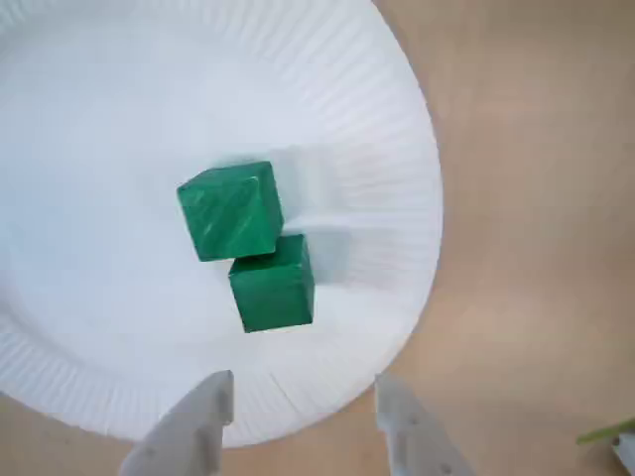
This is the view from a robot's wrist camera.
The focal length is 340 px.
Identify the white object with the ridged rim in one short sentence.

It is a disposable plate, likely made of paper.

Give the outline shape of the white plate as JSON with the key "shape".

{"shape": "round"}

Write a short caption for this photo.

Two green blocks on a white plate

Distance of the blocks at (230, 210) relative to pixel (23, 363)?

14.3 centimetres.

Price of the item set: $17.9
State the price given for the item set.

$17.9

